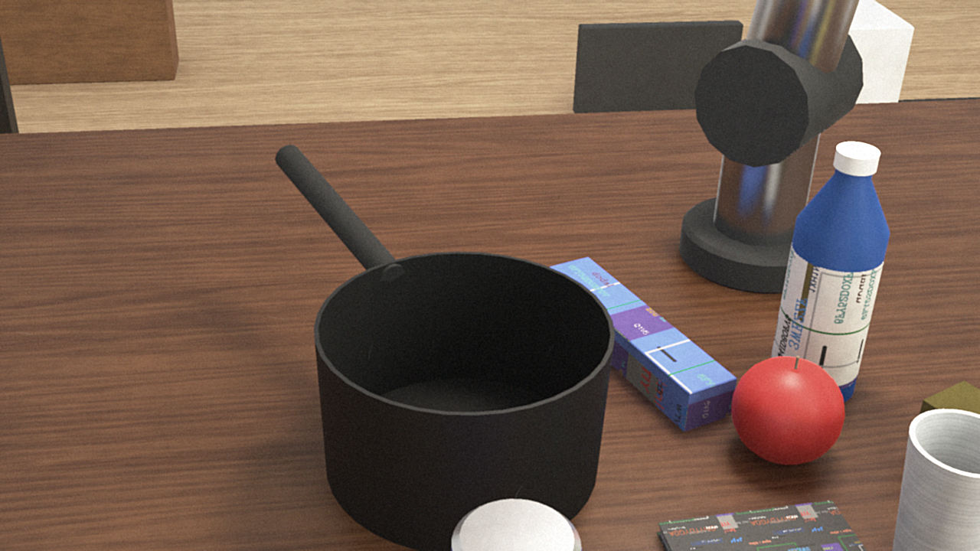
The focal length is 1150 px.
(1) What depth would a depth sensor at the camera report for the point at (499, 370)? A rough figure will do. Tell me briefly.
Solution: About 89 centimetres.
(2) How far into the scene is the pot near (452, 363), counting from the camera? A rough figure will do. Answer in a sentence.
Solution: That's 90 centimetres.
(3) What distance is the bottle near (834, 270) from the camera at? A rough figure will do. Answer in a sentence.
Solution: It's roughly 83 centimetres from the lens.
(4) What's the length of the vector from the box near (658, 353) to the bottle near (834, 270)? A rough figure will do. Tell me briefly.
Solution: Roughly 15 centimetres.
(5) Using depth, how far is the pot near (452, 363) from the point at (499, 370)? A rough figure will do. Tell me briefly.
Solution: Just about 4 centimetres.
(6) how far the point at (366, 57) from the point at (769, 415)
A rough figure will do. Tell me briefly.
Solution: Around 277 centimetres, point to point.
